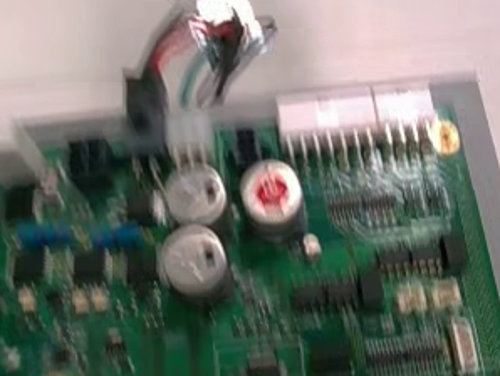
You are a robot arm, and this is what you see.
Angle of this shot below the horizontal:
63 degrees
